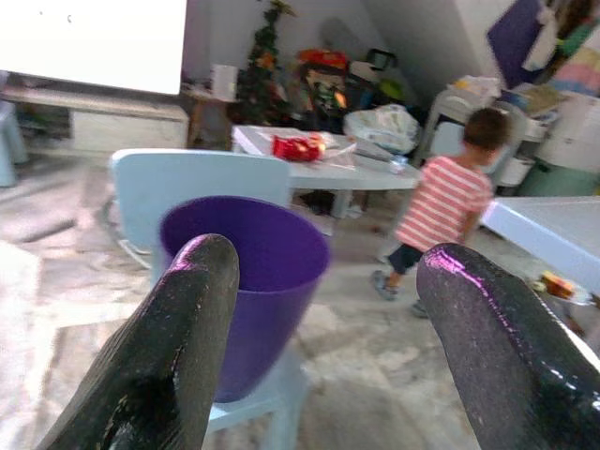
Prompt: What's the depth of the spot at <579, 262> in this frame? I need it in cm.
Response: ~50.7 cm

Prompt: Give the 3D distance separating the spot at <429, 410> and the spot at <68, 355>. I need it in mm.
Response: ~1030 mm

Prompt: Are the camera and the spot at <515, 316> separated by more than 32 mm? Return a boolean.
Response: True

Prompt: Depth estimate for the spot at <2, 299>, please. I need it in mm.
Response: ~1113 mm

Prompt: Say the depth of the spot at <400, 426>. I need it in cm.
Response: ~105.7 cm

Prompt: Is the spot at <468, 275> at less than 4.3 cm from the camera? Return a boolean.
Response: False

